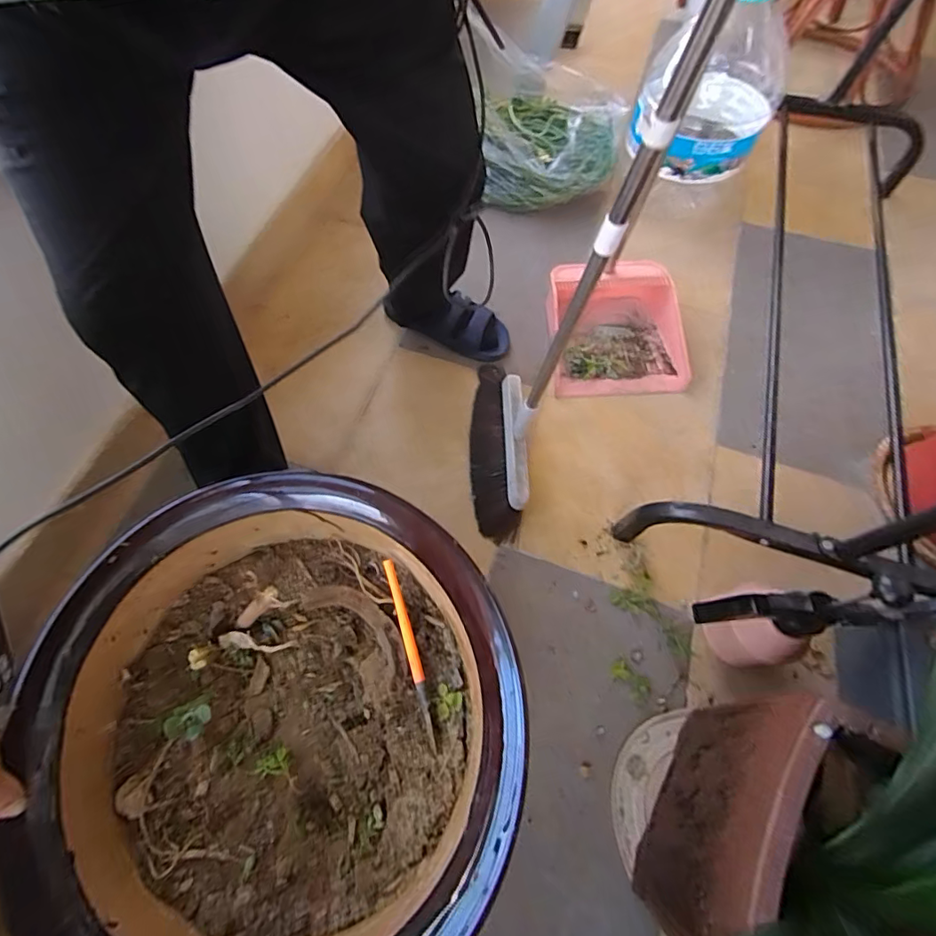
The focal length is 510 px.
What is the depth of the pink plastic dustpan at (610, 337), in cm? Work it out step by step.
Endpoints: (549, 329), (684, 329)
Real size ~ 25.2 cm
Size in the image = 684 - 549 = 135 px
Depth = focal length * real size / size in the image = 510 * 25.2 / 135 = 95.2 cm
